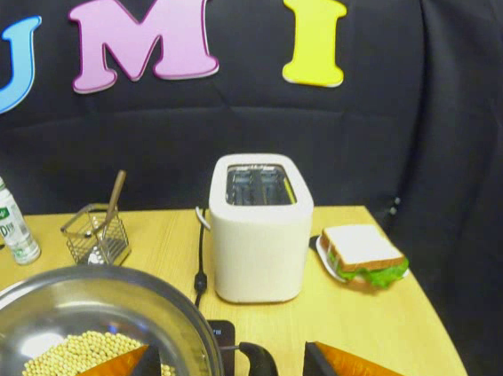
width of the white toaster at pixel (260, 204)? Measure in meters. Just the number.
0.111
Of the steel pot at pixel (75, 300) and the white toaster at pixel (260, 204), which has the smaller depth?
steel pot
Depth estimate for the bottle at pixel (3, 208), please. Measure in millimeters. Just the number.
412
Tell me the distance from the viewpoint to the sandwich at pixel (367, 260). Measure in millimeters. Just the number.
360
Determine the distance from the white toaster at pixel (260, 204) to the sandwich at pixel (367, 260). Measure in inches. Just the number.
7.2
